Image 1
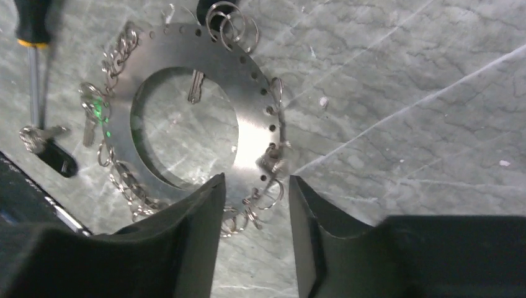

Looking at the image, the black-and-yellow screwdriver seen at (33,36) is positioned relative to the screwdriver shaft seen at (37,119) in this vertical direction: up.
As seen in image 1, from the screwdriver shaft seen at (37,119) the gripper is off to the right.
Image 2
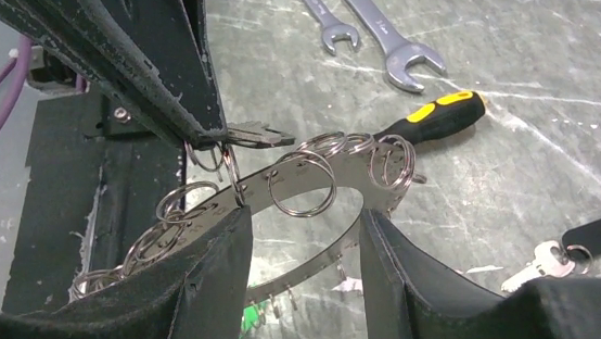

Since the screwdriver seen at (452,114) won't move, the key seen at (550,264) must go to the left in the image to meet it.
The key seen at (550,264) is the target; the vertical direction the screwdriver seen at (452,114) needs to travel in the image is down.
